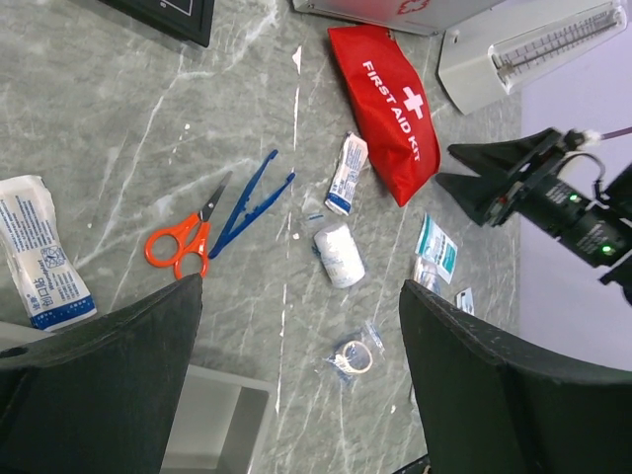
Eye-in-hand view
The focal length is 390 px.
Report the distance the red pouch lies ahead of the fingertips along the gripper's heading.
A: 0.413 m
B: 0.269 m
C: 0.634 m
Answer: B
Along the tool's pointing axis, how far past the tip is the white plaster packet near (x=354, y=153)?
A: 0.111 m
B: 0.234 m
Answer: B
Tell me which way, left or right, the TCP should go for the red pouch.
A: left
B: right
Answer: B
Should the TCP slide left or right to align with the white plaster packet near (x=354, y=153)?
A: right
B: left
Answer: A
